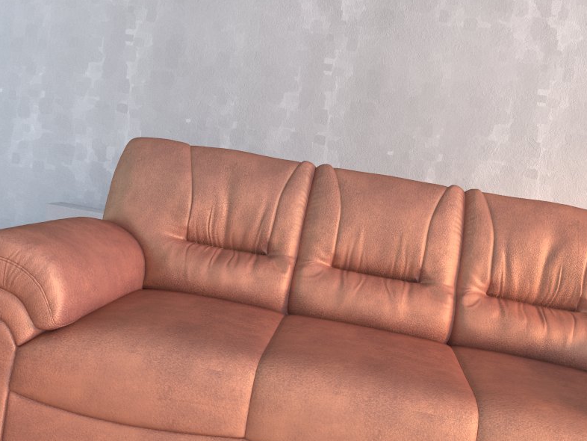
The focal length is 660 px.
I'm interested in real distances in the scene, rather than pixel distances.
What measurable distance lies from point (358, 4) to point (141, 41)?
1136 mm

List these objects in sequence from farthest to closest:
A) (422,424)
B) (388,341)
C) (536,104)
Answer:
(536,104)
(388,341)
(422,424)

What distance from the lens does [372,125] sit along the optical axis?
10.9 ft

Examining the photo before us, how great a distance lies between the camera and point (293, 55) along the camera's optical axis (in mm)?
3329

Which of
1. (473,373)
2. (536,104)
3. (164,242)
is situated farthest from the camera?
(536,104)

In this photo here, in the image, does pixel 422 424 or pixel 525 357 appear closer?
pixel 422 424

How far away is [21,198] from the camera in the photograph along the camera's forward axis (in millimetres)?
3547

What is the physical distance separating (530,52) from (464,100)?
38cm

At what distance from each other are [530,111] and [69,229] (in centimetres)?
227

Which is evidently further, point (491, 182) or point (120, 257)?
point (491, 182)

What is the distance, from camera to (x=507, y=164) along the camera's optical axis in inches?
128

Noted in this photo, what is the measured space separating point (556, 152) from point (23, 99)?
2752mm

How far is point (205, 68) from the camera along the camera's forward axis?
338 centimetres

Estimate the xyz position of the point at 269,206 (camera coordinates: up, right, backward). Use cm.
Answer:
(5, -9, -236)

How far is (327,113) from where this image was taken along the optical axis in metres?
3.33

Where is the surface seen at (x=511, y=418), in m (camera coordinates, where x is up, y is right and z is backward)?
(-0.48, 0.53, -1.64)

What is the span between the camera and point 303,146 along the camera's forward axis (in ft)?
11.0

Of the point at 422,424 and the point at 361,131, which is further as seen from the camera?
the point at 361,131

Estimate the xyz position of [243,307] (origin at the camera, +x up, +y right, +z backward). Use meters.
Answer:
(-0.29, -0.16, -2.20)

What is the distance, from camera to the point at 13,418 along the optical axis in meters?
1.76

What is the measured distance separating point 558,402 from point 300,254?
96 centimetres

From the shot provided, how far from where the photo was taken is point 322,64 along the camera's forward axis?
3.32 meters

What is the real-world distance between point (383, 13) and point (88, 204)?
1.82 meters
